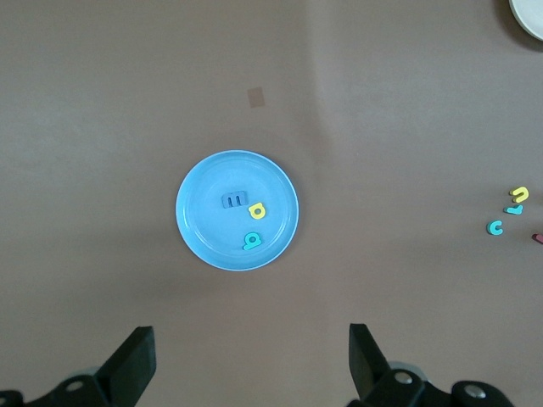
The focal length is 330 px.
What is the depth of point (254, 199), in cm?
54.8
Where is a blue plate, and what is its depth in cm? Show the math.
Location: (236, 205)
Endpoints: (176, 210), (298, 210)
Apparent span = 298 - 176 = 122 px
True span ~ 19.8 cm
Distance = focal length * true span / apparent span = 330 * 19.8 / 122 = 53.6 cm
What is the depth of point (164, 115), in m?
0.533
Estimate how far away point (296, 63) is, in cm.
52.4
